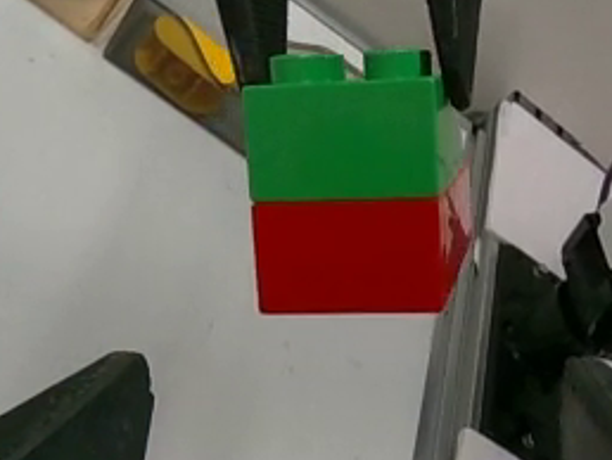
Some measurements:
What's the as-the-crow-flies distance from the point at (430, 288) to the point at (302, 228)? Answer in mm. Estimated: 23mm.
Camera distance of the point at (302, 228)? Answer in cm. Estimated at 15.4cm.
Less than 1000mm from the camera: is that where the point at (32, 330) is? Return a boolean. True
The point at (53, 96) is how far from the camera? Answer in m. About 0.589m.
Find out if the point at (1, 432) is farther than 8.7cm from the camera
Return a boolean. True
